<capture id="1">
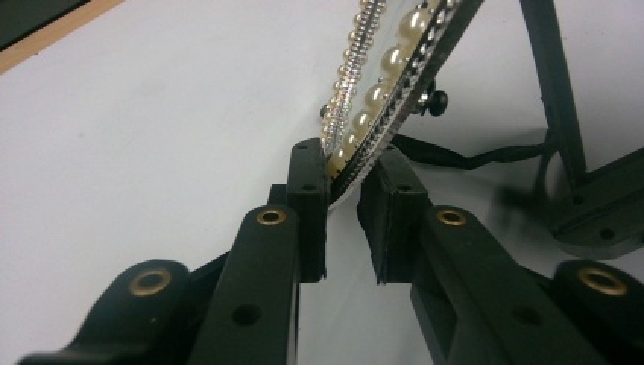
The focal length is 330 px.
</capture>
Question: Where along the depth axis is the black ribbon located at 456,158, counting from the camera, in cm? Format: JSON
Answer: {"value_cm": 16.4}

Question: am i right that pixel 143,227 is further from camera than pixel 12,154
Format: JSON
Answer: {"value": false}

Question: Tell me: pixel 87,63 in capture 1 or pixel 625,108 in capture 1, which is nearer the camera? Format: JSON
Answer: {"value": "pixel 625,108 in capture 1"}

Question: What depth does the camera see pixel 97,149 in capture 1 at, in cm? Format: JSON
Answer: {"value_cm": 20.0}

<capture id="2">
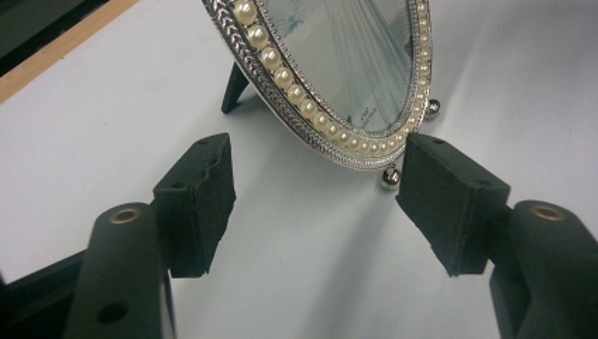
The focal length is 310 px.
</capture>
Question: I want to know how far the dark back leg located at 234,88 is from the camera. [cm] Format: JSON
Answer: {"value_cm": 22.0}

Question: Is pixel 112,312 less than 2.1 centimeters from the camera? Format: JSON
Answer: {"value": false}

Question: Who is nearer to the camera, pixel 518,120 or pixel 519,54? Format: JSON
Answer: {"value": "pixel 518,120"}

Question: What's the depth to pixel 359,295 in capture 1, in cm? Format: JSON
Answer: {"value_cm": 13.0}

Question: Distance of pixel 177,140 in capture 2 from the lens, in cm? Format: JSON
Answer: {"value_cm": 22.1}

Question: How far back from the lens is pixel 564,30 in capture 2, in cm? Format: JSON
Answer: {"value_cm": 22.3}

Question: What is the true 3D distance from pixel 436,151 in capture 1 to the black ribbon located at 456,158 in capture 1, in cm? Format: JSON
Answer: {"value_cm": 1.0}

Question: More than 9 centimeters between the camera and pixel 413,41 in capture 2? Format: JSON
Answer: {"value": true}

